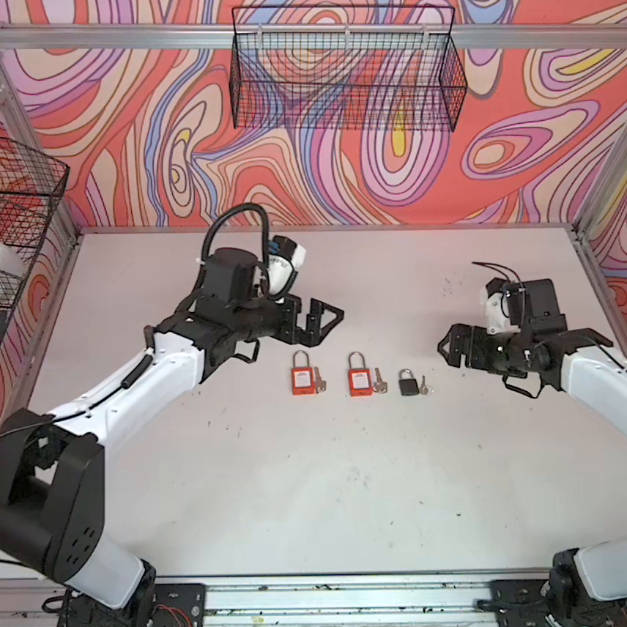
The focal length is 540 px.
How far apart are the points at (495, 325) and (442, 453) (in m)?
0.246
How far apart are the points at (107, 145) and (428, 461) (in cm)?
87.1
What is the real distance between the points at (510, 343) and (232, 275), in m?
0.408
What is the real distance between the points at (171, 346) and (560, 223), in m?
1.058
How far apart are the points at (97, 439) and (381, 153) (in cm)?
86.7
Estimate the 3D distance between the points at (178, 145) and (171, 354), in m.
0.650
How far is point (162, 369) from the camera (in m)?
0.563
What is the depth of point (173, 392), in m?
0.585
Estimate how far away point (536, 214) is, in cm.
128.4
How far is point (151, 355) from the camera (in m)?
0.558
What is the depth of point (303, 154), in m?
1.144
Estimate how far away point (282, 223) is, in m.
1.273
